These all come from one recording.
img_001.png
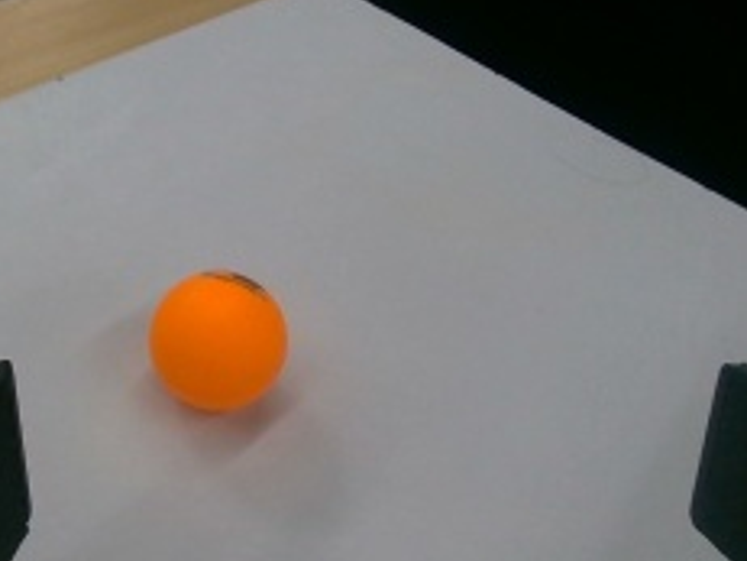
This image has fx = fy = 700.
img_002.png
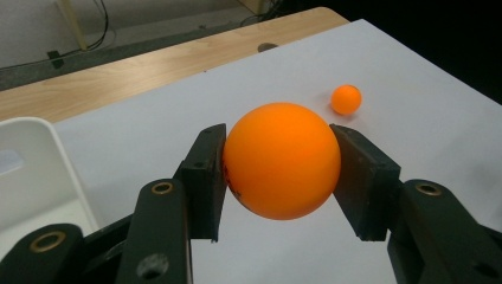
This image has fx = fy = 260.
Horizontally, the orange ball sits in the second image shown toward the right.
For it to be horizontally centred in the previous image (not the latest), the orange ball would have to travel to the right.
